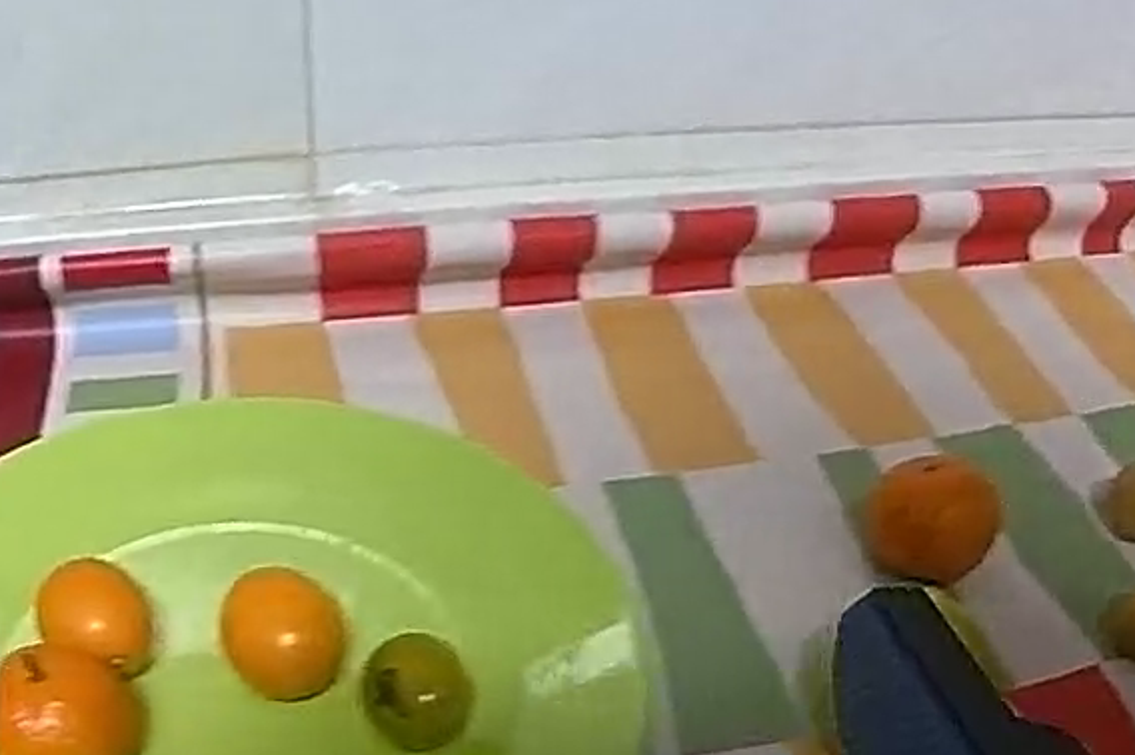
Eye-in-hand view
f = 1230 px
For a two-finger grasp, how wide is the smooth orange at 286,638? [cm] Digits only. 3.2
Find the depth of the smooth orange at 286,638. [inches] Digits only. 11.8
